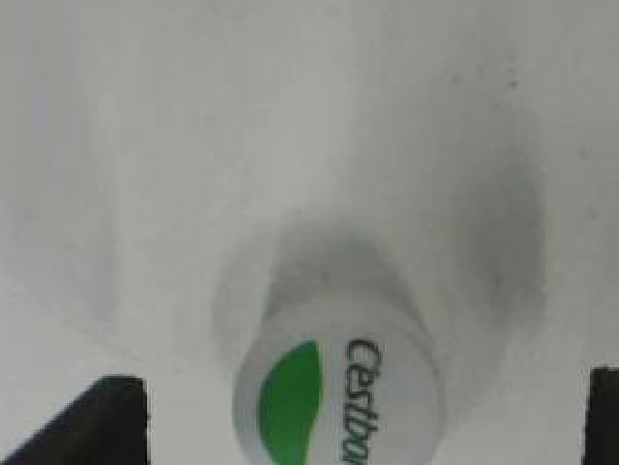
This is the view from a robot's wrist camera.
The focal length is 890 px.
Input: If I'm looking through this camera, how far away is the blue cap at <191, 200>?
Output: blue cap not visible
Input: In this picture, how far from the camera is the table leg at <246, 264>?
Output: no table leg visible
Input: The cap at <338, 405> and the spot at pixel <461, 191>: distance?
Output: roughly 0.036 metres
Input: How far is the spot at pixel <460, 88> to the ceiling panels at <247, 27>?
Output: not visible
